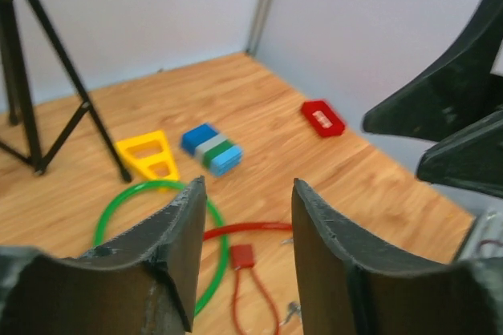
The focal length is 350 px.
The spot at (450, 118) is 35.4 cm above the work surface.
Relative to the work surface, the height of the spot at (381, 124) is 34.2 cm.
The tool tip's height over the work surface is 34.6 cm.
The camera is 45.5 cm above the work surface.
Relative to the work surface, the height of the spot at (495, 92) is 37.8 cm.
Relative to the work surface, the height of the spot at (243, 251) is 2.1 cm.
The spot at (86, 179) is 0.0 cm above the work surface.
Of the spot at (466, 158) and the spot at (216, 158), the spot at (216, 158) is lower.
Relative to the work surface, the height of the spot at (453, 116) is 35.6 cm.
